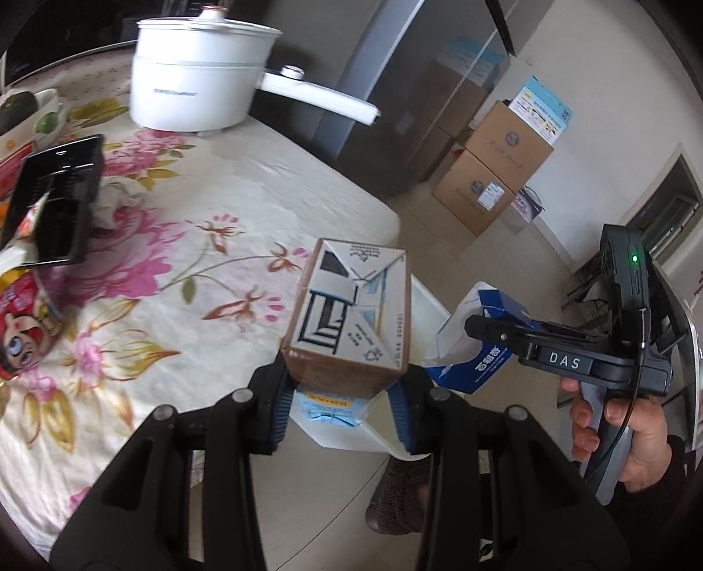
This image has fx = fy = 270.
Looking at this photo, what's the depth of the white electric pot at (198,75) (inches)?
~9.4 inches.

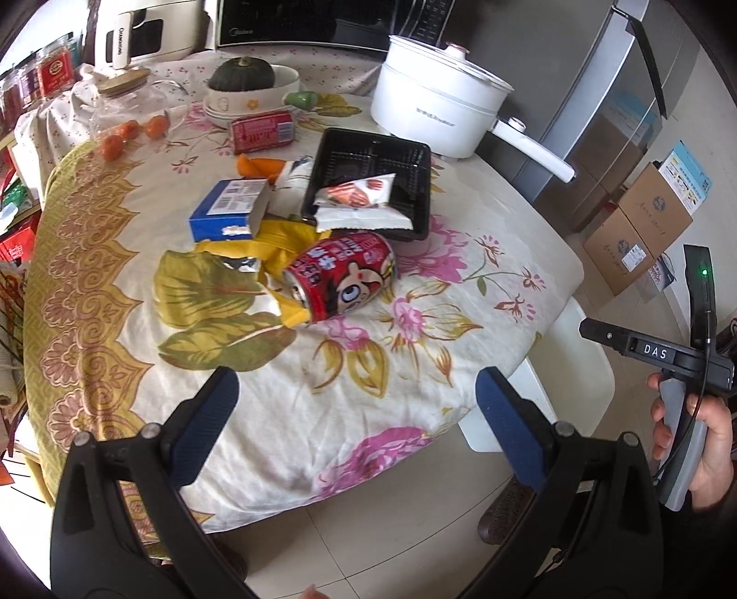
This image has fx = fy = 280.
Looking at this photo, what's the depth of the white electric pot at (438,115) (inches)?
~14.4 inches.

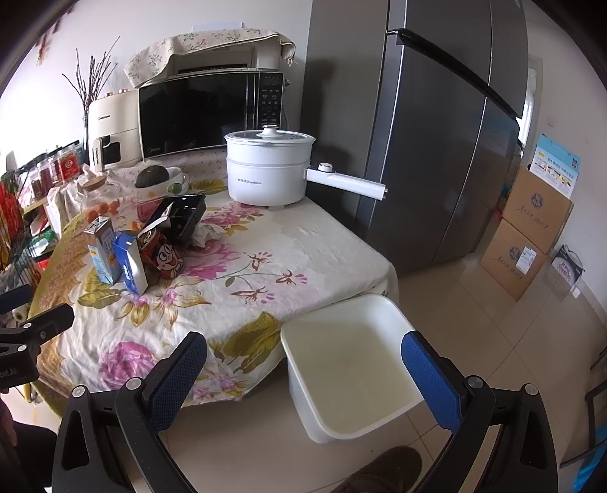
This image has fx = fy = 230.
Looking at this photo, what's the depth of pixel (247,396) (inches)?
~19.4 inches.

